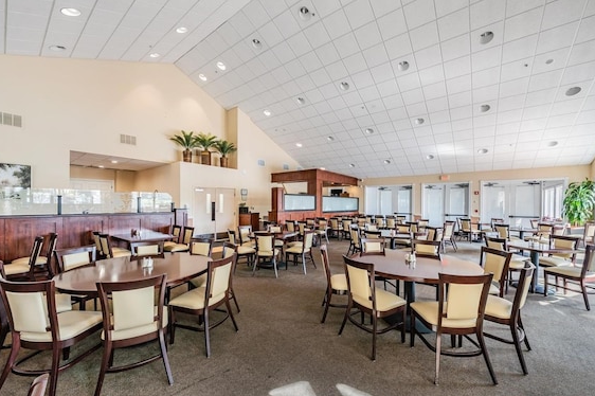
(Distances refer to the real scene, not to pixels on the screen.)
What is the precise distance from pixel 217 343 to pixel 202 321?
642 millimetres

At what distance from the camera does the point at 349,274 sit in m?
2.92

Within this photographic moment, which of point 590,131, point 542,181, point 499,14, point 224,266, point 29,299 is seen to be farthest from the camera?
point 542,181

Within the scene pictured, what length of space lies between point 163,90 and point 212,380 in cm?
1002

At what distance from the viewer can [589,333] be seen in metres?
3.06

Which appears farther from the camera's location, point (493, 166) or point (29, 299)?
point (493, 166)

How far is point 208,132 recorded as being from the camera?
1104 centimetres

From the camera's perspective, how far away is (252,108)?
36.5ft

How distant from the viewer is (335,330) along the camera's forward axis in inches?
122

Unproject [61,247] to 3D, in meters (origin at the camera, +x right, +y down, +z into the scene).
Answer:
(-4.84, 1.02, 5.69)

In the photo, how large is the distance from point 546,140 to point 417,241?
8.04 meters

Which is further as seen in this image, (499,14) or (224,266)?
(499,14)

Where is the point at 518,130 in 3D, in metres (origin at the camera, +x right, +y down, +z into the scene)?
(6.97, -2.10, 8.73)

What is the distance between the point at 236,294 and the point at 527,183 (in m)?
12.3

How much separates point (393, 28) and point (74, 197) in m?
8.21

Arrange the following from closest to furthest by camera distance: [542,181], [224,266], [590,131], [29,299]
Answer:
[29,299] → [224,266] → [590,131] → [542,181]

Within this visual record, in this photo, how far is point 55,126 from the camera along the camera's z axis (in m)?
7.56

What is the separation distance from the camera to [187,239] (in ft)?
20.4

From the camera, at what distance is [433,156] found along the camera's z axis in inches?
436

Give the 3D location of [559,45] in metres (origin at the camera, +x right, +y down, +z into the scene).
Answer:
(5.54, -3.22, 5.91)

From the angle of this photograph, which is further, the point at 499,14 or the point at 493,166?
the point at 493,166

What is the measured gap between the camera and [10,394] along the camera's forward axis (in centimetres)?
209

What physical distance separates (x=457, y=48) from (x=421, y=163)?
596 centimetres
